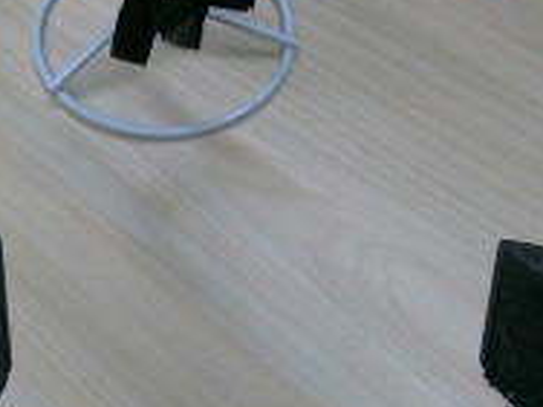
The estimated depth of the spot at (203, 402) from the camera is 240mm.
The image puts the spot at (466, 241) at a depth of 288mm.
Seen from the camera, of the spot at (509, 284) and the spot at (284, 212) the further one is the spot at (284, 212).
From the viewpoint of this photo, the spot at (469, 82) is 333mm away.
Straight-line distance, the spot at (466, 241) to the spot at (313, 189): 70mm.
A string stretched from the spot at (509, 284) to the spot at (469, 82) would measure 256mm.
The spot at (284, 212) and the spot at (356, 284) sit about 45mm from each other.
